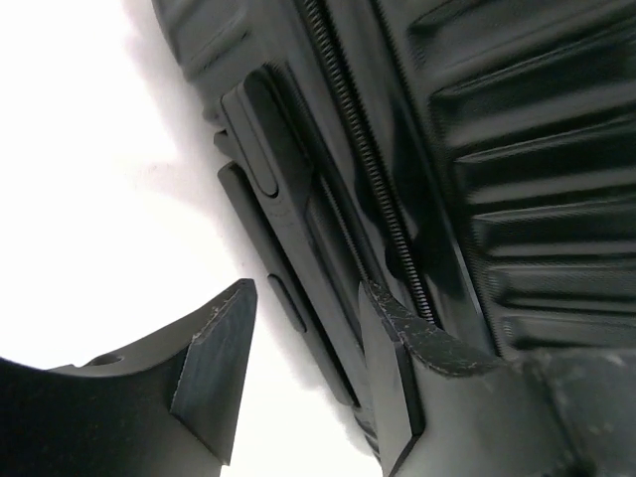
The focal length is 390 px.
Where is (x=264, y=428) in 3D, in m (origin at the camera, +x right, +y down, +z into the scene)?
(-0.033, 0.110, 0.231)

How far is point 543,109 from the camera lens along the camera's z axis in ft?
0.303

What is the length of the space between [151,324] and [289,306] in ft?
0.222

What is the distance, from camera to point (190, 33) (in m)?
0.159

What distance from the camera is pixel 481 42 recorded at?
0.307 feet

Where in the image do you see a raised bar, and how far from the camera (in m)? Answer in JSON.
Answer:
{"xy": [288, 230], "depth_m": 0.162}

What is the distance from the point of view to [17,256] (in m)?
0.153

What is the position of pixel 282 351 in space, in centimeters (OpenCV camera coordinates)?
(-2.4, 6.7, 24.2)

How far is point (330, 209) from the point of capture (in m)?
0.153

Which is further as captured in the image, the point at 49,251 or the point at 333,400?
the point at 333,400

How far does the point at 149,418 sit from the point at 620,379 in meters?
0.062

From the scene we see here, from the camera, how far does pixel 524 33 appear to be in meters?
0.087

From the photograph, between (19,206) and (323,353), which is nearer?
(19,206)

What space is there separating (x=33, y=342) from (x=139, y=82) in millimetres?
125

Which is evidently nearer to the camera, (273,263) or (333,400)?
(273,263)

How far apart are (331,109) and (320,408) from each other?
0.670 feet

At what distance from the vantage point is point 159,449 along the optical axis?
0.068 meters

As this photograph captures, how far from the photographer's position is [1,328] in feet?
0.490

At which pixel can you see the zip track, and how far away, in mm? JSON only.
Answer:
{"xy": [369, 173], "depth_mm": 136}
